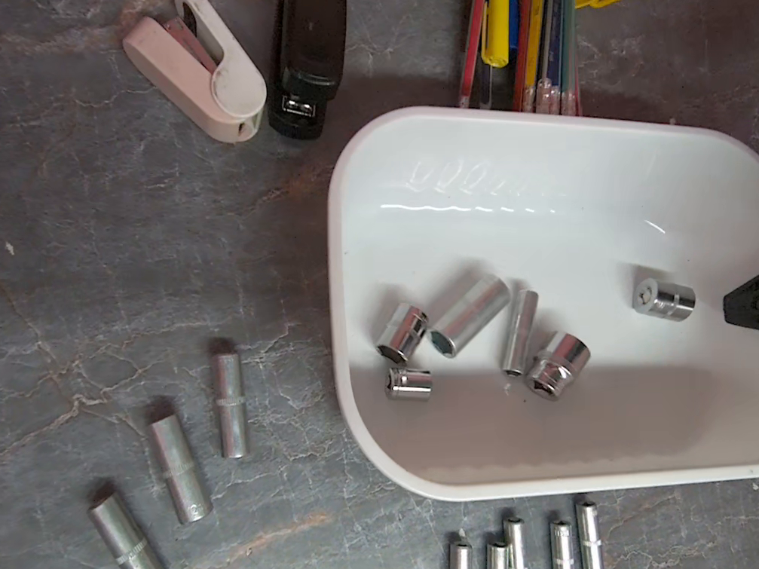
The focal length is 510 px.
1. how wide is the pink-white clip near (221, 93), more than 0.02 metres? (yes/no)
Yes.
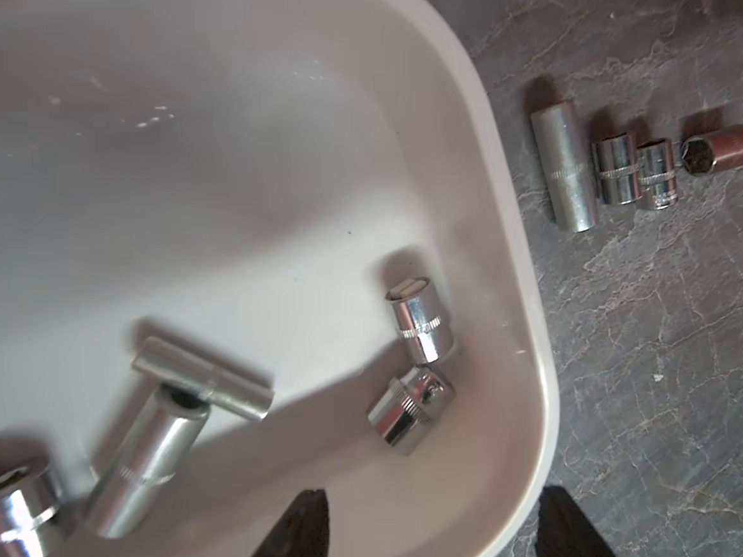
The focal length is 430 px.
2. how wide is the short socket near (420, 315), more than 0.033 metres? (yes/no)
No.
